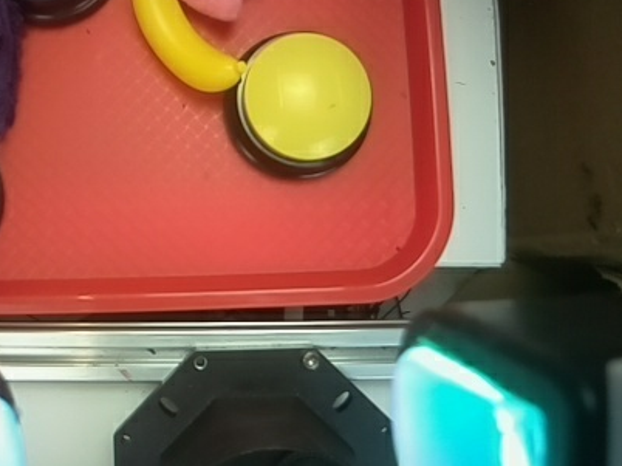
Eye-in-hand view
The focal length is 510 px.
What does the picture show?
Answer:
A red tray on a white surface holds a round yellow button, a yellow banana-like object and a few partly visible items, with metal rails, a black bolted plate and blurry gripper fingers below.
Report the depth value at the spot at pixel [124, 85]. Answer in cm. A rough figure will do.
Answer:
29
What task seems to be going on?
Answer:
It's unclear, but a robot may be about to handle objects on a red tray.
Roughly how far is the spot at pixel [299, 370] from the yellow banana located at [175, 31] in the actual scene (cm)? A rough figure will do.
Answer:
20
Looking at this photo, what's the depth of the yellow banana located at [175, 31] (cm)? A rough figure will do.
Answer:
27
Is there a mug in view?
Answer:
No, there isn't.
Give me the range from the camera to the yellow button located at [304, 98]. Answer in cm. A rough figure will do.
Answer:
27
